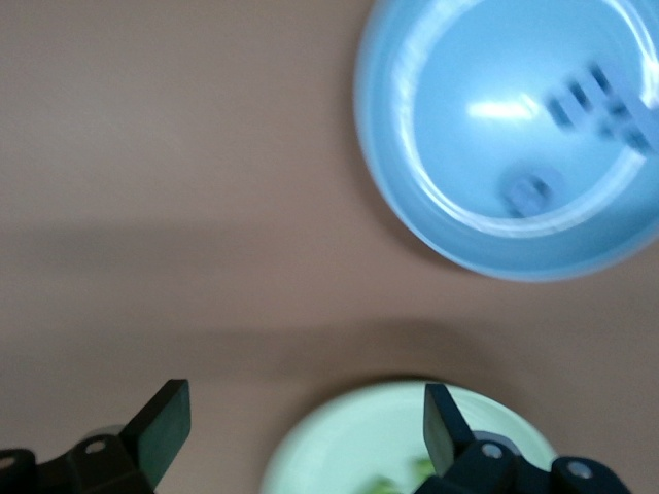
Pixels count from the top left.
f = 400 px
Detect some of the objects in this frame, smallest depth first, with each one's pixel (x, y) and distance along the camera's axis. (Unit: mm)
blue bowl: [457, 131]; 235 mm
light green plate: [358, 437]; 277 mm

